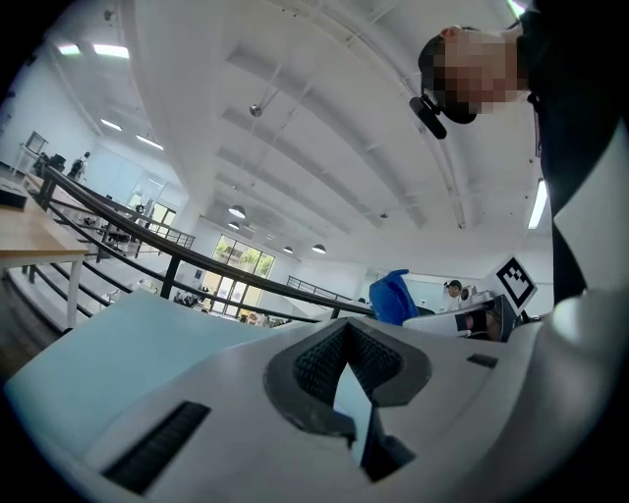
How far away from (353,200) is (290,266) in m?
4.06

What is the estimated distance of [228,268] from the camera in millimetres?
891

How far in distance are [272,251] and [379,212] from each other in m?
4.66

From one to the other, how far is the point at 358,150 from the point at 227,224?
555.0 cm

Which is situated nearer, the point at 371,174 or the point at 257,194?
the point at 371,174

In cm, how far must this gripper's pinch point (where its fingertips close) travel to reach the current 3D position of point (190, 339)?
58.8

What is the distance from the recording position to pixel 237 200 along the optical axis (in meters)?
5.32

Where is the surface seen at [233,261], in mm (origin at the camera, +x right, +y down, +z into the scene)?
(-3341, 615, 5877)

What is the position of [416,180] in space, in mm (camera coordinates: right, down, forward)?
(2154, -1388, 2513)

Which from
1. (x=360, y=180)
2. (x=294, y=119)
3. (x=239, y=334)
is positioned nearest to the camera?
(x=239, y=334)

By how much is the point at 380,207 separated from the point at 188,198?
5901mm

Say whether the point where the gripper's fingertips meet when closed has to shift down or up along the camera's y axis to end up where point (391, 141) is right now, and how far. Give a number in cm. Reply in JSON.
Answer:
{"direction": "up", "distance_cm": 188.4}

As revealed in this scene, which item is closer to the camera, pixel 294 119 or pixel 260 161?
pixel 294 119

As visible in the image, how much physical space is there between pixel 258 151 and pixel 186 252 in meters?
3.53

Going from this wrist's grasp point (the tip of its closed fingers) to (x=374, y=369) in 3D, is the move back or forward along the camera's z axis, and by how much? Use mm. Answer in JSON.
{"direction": "back", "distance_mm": 40}

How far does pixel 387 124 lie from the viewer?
177.8cm

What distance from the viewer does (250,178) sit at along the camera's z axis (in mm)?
4196

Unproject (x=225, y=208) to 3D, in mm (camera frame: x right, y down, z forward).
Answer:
(-3521, -1591, 5459)

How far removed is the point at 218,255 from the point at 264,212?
268.3 centimetres

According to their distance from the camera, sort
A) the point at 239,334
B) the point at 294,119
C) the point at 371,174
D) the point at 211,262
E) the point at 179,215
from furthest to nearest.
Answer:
the point at 179,215 > the point at 371,174 > the point at 294,119 > the point at 211,262 > the point at 239,334

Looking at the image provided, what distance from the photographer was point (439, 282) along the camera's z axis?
4121 mm

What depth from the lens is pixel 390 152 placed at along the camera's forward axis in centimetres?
225.2

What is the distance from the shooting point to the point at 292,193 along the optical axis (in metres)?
4.45

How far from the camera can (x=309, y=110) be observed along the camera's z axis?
193.5 centimetres

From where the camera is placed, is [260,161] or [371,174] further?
[260,161]

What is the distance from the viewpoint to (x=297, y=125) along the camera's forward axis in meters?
2.37

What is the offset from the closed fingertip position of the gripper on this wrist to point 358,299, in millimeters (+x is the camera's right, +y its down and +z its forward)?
(1664, 1804, 4888)
